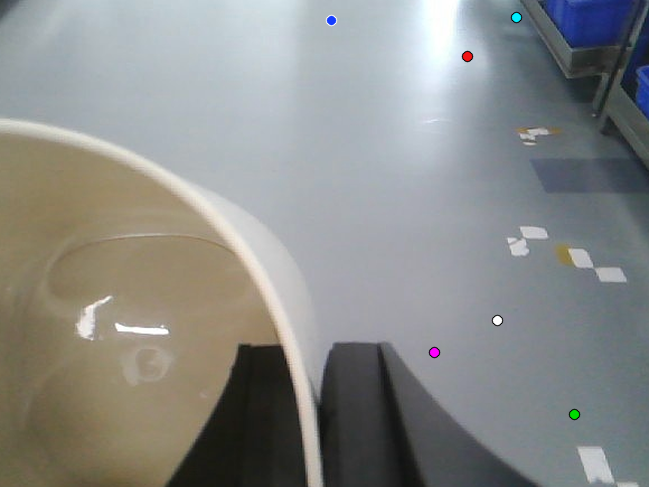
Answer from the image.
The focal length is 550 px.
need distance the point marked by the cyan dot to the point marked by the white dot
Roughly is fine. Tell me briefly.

Approximately 1.8 m.

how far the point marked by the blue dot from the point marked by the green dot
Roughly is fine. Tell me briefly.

Roughly 2.1 m in a straight line.

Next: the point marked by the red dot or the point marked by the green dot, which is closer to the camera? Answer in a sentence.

The closer one is the point marked by the green dot.

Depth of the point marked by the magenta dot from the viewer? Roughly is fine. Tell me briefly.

1.3 m from the camera.

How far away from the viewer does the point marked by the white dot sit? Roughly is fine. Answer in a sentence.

I'd say 1.4 m.

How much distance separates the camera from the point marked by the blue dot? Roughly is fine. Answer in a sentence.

The point marked by the blue dot sits about 2.6 m away.

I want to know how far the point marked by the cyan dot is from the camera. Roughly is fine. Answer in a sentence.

I'd say 2.6 m.

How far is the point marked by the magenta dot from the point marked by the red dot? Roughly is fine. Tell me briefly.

Roughly 1.5 m in a straight line.

